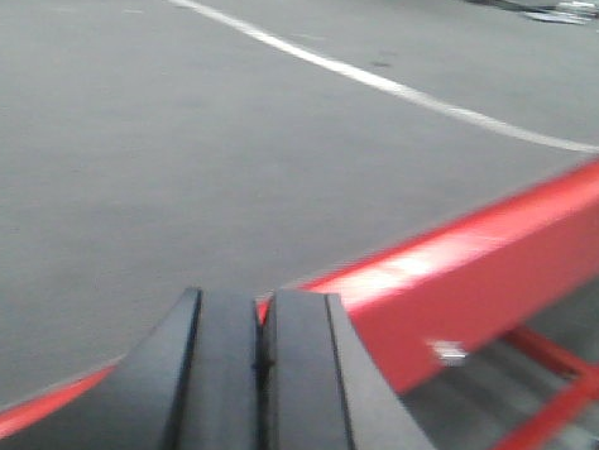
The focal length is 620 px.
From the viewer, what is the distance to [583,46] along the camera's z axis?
1022mm

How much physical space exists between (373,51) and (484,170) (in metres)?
0.389

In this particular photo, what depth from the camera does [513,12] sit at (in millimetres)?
1227

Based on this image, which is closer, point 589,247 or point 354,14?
point 589,247

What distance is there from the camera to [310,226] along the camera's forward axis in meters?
0.427

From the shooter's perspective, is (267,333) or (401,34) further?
(401,34)

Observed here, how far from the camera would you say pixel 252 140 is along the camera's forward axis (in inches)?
21.69

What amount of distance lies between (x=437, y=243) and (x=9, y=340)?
268mm

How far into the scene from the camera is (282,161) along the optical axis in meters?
0.519

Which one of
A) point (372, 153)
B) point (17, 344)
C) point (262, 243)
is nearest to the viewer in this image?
point (17, 344)

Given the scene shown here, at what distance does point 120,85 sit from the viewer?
642 millimetres

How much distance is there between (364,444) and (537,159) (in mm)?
548

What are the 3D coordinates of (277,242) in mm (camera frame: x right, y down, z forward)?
(-14, 11, 405)

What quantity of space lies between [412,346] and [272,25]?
2.189 ft

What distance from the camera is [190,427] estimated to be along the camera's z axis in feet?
0.278

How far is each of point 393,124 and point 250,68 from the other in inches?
8.35

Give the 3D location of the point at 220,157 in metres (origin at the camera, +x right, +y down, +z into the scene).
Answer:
(-0.065, -0.056, 0.512)

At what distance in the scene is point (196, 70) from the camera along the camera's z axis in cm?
71.7

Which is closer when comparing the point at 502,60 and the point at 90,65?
the point at 90,65

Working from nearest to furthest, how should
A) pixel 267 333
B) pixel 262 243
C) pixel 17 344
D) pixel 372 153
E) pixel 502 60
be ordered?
pixel 267 333 → pixel 17 344 → pixel 262 243 → pixel 372 153 → pixel 502 60

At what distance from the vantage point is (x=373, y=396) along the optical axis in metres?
0.093

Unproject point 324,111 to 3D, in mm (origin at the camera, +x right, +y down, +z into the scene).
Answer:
(26, -117, 641)

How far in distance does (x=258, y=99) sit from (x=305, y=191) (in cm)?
21.1
